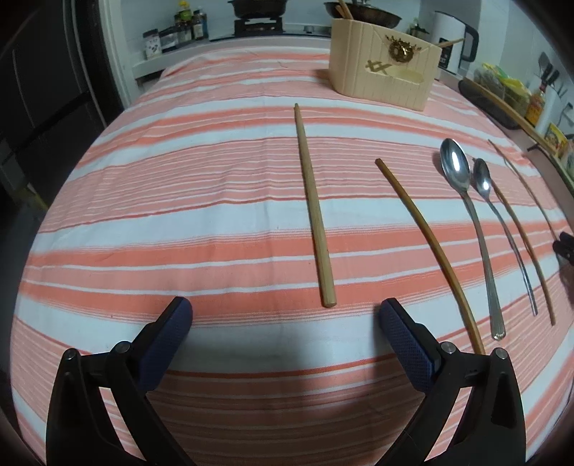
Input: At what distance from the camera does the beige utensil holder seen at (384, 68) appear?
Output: 22.0 cm
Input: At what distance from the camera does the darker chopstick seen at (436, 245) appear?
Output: 12.8 cm
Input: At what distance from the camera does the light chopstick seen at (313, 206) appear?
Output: 14.5 cm
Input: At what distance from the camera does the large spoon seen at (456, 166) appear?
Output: 16.3 cm
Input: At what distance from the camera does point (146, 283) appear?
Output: 11.4 cm
